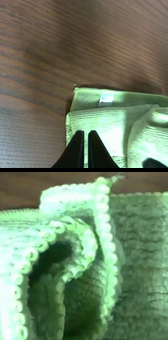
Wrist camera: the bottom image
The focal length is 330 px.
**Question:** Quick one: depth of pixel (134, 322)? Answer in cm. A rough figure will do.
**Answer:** 13

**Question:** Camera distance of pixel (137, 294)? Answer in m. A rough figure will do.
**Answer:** 0.13

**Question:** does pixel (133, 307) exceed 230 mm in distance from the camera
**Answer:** No

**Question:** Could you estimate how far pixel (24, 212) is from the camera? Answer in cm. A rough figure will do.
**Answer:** 17

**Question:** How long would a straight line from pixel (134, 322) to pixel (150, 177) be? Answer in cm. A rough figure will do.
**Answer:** 8

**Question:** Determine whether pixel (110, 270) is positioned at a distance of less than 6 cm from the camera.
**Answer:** No

